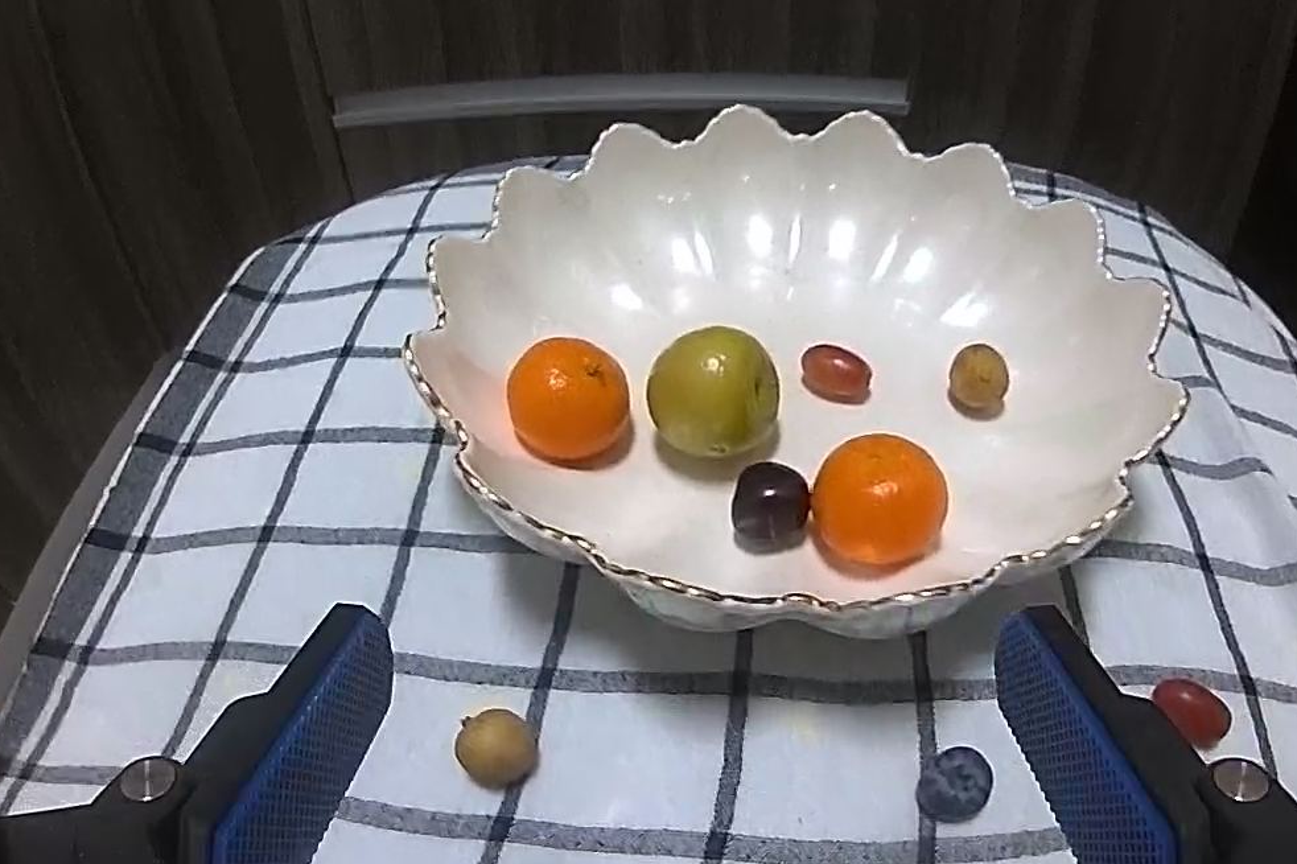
> Suppose a cable pulls the blueberry at (955, 781) and the small brown fruit at (978, 374) toward the lens at the same speed. Does the blueberry at (955, 781) arrive first?
yes
> For the green fruit at (711, 391) to have a smaller x coordinate than the blueberry at (955, 781), which way must the x-axis increase across the image: right or left?
right
> With equal real widths, which would appear wider in the image: the small brown fruit at (978, 374) or the blueberry at (955, 781)?
the blueberry
